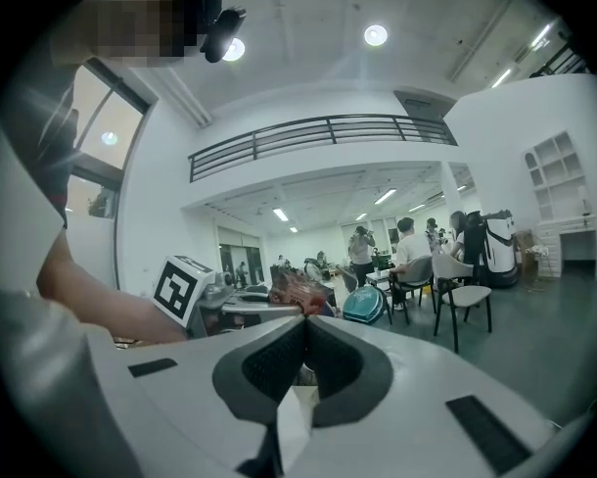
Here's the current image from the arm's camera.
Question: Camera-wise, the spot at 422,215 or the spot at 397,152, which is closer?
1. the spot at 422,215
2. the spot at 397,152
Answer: 2.

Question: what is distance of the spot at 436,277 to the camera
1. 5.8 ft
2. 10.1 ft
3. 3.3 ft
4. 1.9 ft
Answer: 3.

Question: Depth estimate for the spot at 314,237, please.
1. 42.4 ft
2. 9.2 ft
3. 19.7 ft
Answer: 3.

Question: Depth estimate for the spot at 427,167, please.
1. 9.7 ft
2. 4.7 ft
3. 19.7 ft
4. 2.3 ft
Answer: 1.

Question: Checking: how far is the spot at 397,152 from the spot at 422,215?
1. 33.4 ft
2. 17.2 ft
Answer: 2.

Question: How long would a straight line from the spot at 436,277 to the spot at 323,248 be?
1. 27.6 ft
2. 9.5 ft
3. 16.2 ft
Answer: 3.

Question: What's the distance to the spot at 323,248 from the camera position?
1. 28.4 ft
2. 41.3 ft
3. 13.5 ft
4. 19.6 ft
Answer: 4.

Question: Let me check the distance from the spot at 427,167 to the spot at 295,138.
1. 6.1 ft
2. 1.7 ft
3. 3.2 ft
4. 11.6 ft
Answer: 4.

